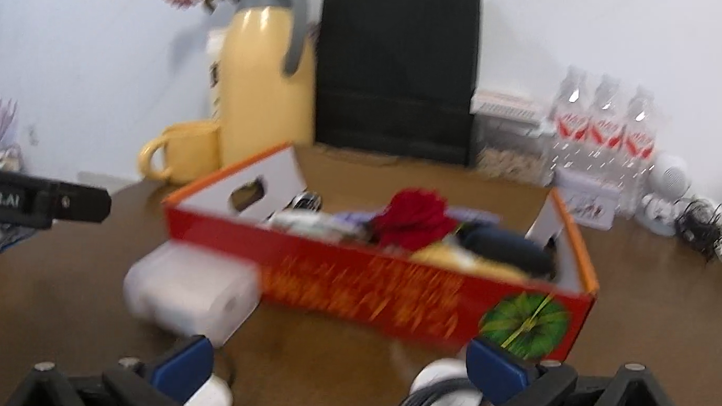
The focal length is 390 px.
If both were the same real size, which would look smaller in the photo: the red flower at 414,220 or the yellow mug at 190,146? Return JSON. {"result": "the yellow mug"}
Which horizontal direction in the image must a gripper holding the yellow mug at 190,146 go to deliver it to the red flower at 414,220, left or right? Return JSON. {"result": "right"}
To focus on the red flower at 414,220 instead of the yellow mug at 190,146, should a photographer set the lens nearer or farther? Return JSON. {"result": "nearer"}
If the yellow mug at 190,146 and the red flower at 414,220 swapped places, would the yellow mug at 190,146 end up farther right in the picture? Return JSON. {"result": "yes"}
